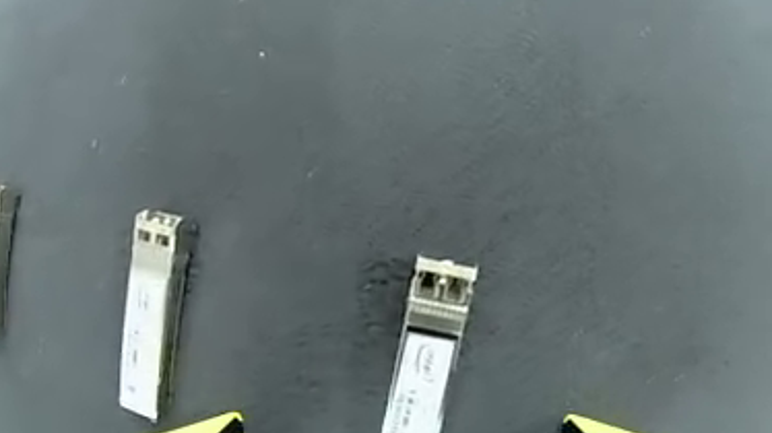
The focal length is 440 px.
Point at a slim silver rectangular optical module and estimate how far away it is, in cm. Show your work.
Location: (438, 300)
Opposite edges: (394, 366), (450, 379)
Span in the image = sqrt((450 - 394)^2 + (379 - 366)^2) = 57 px
Actual span: about 1.4 cm
Depth = focal length * actual span / span in the image = 440 * 1.4 / 57 = 10.8 cm
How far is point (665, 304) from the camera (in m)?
0.104
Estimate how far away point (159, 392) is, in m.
0.103
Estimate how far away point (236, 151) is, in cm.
10.8
